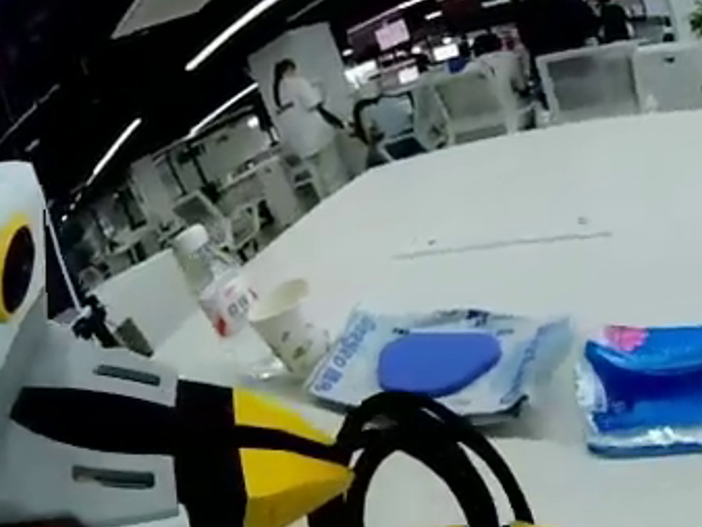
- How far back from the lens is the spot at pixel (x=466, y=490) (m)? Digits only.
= 0.128
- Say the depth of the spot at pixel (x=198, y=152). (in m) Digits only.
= 5.538
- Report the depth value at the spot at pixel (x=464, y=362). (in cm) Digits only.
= 31.5
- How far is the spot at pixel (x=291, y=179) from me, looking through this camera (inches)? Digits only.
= 177.2
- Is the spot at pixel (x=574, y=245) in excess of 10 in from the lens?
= yep
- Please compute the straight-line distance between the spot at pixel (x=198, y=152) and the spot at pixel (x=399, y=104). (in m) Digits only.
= 3.287
